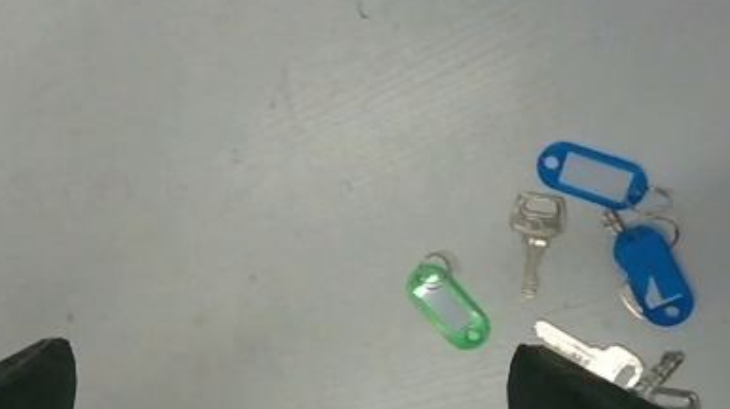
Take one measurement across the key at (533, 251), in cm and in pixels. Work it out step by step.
Real size: about 5.2 cm
Opposite edges: (527, 300), (542, 193)
Size in pixels = sqrt((542 - 527)^2 + (300 - 193)^2) = 108 px
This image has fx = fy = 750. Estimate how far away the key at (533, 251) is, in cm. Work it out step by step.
Distance from the camera = focal length * real size / size in pixels = 750 * 5.2 / 108 = 36.1 cm
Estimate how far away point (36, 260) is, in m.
0.469
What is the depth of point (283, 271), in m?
0.407
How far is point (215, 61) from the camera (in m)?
0.399
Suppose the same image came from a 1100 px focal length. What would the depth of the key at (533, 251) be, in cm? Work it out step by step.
Distance from the camera = focal length * real size / size in pixels = 1100 * 5.2 / 108 = 53.0 cm
